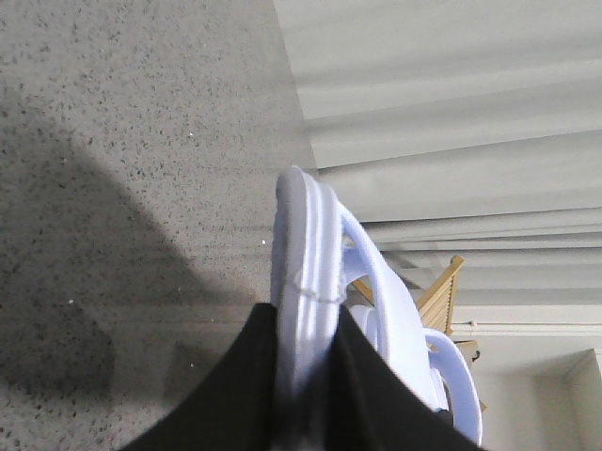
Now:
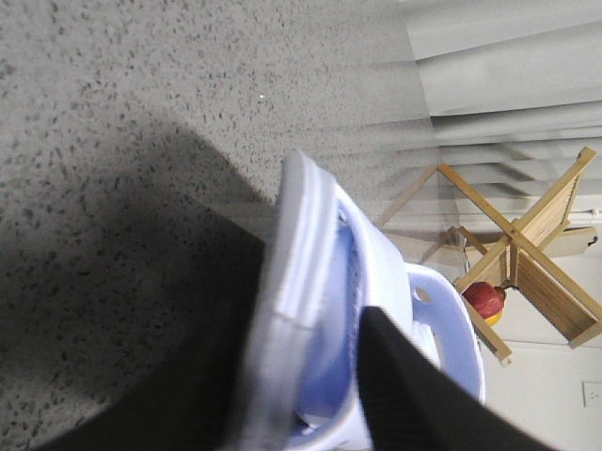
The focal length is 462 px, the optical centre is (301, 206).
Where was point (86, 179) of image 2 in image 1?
[73, 129]
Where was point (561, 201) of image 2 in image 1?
[441, 305]
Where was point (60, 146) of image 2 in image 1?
[63, 102]
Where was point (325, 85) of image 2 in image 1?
[240, 150]
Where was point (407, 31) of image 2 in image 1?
[311, 143]
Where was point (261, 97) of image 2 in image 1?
[191, 135]
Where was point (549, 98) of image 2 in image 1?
[424, 211]
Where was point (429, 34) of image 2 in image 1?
[328, 148]
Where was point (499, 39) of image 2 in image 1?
[381, 158]
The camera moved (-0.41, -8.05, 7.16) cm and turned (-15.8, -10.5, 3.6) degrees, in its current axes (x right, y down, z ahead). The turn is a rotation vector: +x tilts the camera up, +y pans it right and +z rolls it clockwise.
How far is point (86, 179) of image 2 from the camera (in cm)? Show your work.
Same point in image 1: (73, 129)
Lens distortion: small
With the camera's turn undone = (73, 129) rotated by (15.8, 10.5, -3.6) degrees = (149, 12)
Disparity in y = 12 - 179 = -167 px
Pixels from centre = 12 - 206 = -194 px
Depth = (focal length × move down - pixels from centre × move ahead) / disparity = (462 × (-8.05) - (-194) × 7.16) / (-167) = (-3719.1 - (-1389.04)) / (-167) = -2330.06 / (-167) = 14.0 cm
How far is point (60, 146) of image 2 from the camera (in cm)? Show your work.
Same point in image 1: (63, 102)
Lens distortion: small
With the camera's turn undone = (63, 102) rotated by (15.8, 10.5, -3.6) degrees = (135, -17)
Disparity in y = -17 - 146 = -163 px
Pixels from centre = -17 - 206 = -223 px
Depth = (focal length × move down - pixels from centre × move ahead) / disparity = (462 × (-8.05) - (-223) × 7.16) / (-163) = (-3719.1 - (-1596.68)) / (-163) = -2122.42 / (-163) = 13.0 cm
